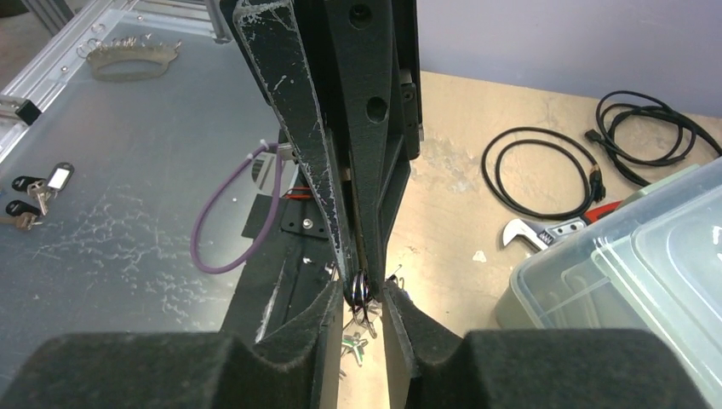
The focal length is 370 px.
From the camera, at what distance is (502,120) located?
60.3cm

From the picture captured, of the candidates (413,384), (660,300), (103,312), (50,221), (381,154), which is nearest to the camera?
(413,384)

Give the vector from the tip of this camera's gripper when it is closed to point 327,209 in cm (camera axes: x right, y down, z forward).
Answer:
(-1.5, -2.6, 0.2)

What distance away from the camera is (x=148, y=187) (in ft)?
1.684

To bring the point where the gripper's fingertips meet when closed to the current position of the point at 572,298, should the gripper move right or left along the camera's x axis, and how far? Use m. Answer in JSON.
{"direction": "right", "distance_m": 0.167}

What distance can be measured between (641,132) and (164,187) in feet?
2.427

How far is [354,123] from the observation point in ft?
0.448

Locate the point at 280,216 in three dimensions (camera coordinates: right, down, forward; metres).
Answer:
(-0.117, 0.010, 0.494)

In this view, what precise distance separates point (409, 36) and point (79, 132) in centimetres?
60.8

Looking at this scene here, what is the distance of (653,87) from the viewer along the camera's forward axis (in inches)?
24.08

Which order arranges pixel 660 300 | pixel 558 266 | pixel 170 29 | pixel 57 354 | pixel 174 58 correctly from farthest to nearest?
pixel 170 29 → pixel 174 58 → pixel 558 266 → pixel 660 300 → pixel 57 354

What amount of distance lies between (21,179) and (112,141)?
0.396ft

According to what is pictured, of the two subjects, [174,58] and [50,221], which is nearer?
[50,221]

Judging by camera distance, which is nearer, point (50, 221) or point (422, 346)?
point (422, 346)

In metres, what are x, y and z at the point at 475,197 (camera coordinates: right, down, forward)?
(0.153, -0.018, 0.528)

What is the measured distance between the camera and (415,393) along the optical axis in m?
0.060

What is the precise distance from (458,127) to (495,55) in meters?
0.154

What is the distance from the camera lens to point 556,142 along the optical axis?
0.580m

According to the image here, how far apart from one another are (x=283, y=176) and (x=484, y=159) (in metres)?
0.297

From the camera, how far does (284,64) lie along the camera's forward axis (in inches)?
5.10

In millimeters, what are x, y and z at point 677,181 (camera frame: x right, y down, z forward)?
(257, -24, 303)

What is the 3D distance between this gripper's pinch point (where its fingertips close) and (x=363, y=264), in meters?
0.009

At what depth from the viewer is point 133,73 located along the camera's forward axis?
24.46 inches

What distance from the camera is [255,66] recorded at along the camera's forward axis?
0.428 feet

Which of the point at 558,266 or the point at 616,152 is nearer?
the point at 558,266

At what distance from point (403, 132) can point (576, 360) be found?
0.149m

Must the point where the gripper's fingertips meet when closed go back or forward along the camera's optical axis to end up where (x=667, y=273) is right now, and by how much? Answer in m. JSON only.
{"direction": "forward", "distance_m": 0.102}
